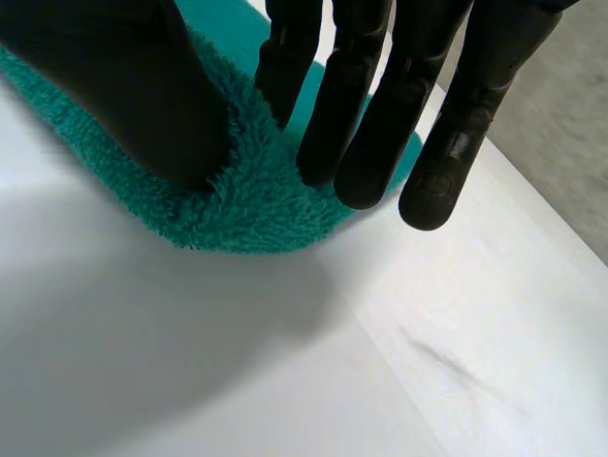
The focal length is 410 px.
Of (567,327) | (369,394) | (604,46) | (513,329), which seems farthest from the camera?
(604,46)

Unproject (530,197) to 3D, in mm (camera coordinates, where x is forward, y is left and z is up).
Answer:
(533, -297, 40)

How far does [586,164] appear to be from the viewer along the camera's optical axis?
0.564m

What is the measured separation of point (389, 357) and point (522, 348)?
4.82 inches

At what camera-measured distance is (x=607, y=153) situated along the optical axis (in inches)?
21.54

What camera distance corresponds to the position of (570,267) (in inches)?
16.92

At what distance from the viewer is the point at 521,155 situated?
0.614 m

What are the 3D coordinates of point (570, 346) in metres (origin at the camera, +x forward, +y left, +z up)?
(0.293, -0.191, -0.085)

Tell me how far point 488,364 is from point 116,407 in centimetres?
18.2

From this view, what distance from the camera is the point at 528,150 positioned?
608 millimetres

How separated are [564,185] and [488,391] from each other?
0.499 metres

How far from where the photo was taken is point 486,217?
1.178ft

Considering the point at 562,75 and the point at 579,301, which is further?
the point at 562,75

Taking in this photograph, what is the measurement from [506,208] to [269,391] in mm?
368

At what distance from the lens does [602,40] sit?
533 millimetres

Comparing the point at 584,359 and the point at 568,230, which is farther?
the point at 568,230

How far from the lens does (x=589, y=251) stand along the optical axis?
1.810 ft

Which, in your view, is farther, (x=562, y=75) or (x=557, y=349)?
(x=562, y=75)

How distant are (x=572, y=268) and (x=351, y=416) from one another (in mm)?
394

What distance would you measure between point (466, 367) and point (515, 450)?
0.128 feet

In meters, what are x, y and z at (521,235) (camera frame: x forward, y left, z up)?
(0.393, -0.210, -0.006)

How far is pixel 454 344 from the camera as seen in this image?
0.682 ft

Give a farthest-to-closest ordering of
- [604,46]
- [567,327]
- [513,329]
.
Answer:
[604,46]
[567,327]
[513,329]
